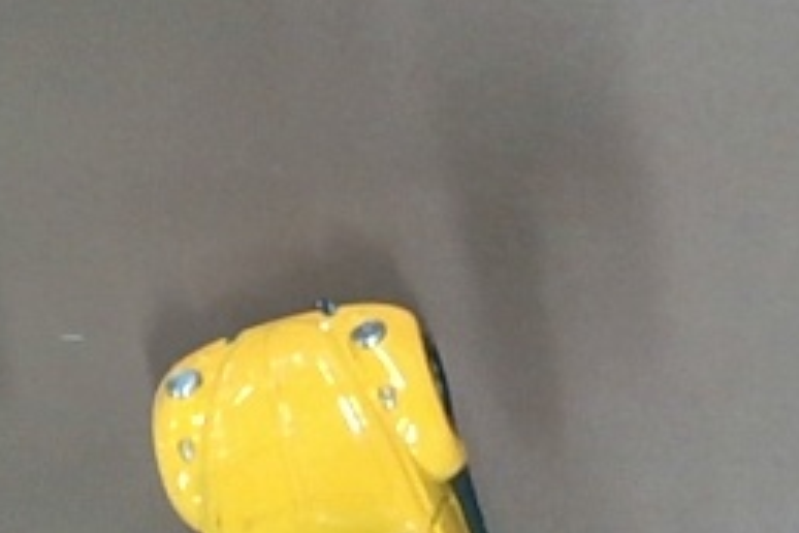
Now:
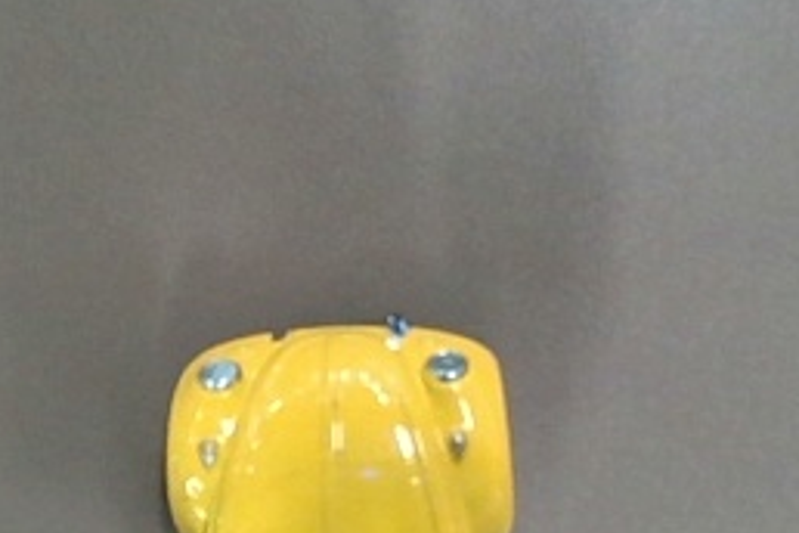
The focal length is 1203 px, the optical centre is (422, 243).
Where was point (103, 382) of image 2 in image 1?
out of view
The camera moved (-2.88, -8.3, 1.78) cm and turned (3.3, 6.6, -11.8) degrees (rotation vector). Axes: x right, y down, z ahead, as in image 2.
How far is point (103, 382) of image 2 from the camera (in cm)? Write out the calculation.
Same point in image 1: out of view, so can't triangulate
Depth by eye ≈ 17.8 cm
